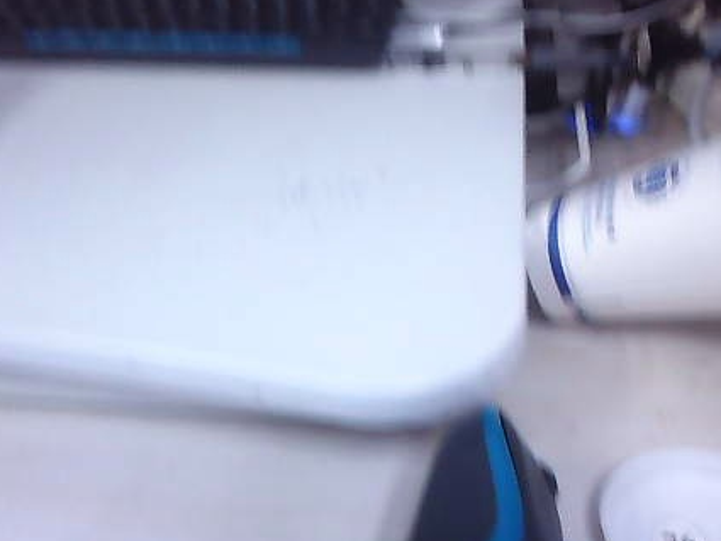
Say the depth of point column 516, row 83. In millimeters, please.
Approximately 446 millimeters.

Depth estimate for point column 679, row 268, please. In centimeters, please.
Close to 29.5 centimeters.

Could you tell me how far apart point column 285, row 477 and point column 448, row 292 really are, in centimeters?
Approximately 9.3 centimeters.

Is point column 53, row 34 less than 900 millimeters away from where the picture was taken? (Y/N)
Y.

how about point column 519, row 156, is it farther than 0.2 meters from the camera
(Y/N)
Y.

